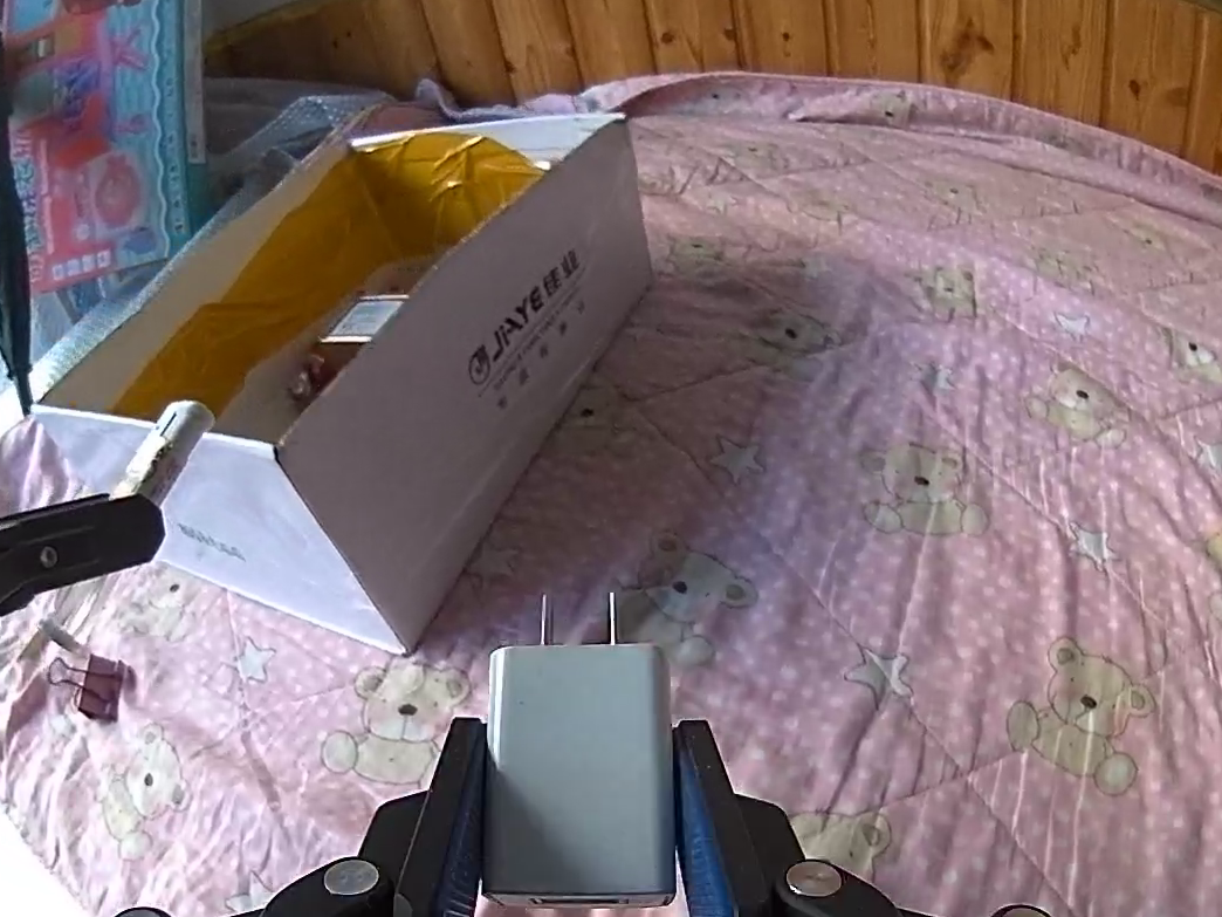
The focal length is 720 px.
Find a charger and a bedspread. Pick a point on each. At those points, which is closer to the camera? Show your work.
Charger: at (578, 789), depth ≈ 10.5 cm
Bedspread: at (1059, 520), depth ≈ 28.0 cm
Compare the depths: 10.5 < 28.0
Closer: charger
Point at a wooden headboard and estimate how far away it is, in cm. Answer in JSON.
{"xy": [1047, 49], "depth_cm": 42.8}
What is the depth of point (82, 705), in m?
0.308
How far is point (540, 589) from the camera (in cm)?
31.5
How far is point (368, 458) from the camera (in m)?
0.251
